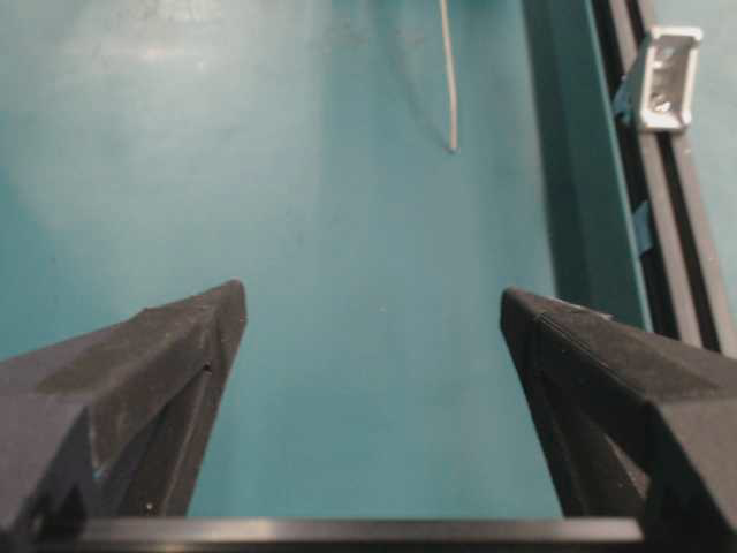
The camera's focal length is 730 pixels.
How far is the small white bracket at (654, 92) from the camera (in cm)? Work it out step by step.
Physical span ≈ 3.8 cm
Edge pixels: (650, 131), (663, 27)
Span in pixels = √((663 − 650)² + (131 − 27)²) = 105 px
Distance from the camera = focal length × physical span / span in pixels = 730 × 3.8 / 105 = 26.4 cm
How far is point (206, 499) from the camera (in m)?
0.24
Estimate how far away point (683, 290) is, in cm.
24.7
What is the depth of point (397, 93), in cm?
33.5
